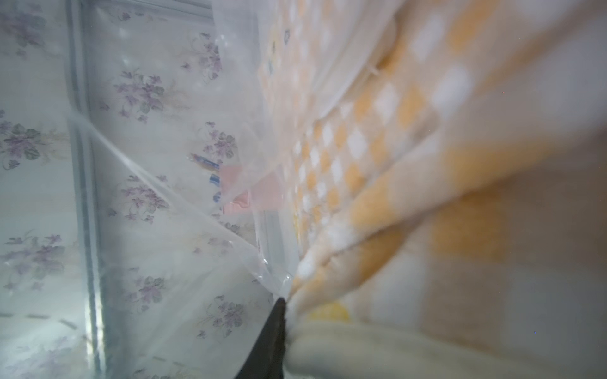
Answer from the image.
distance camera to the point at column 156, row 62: 52.7 centimetres.
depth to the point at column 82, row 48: 45.3 centimetres.
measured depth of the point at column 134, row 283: 50.9 centimetres.
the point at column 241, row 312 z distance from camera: 60.2 centimetres.
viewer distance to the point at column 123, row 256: 50.1 centimetres.
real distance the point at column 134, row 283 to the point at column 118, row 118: 36.7 centimetres.
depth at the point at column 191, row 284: 55.6 centimetres.
